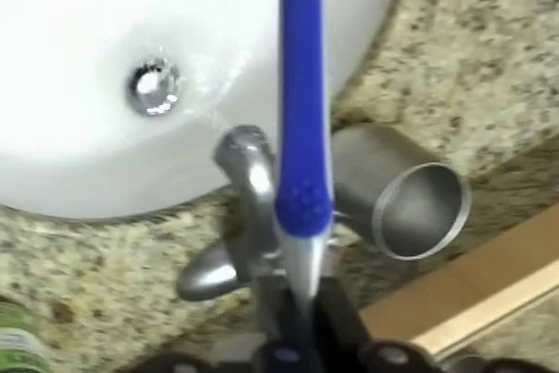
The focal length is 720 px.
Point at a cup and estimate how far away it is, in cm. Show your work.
Pixel: (381, 172)
Edge pixels: (361, 237), (420, 146)
Size in the image = √((420 - 361)² + (237 - 146)²) = 108 px
Physical size ≈ 8.3 cm
Depth = focal length · physical size / size in the image = 720 · 8.3 / 108 = 55.3 cm
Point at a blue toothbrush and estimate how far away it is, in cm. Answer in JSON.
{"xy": [303, 65], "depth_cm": 15.5}
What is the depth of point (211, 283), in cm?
62.9
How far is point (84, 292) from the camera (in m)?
0.60
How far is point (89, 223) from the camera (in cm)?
57.6
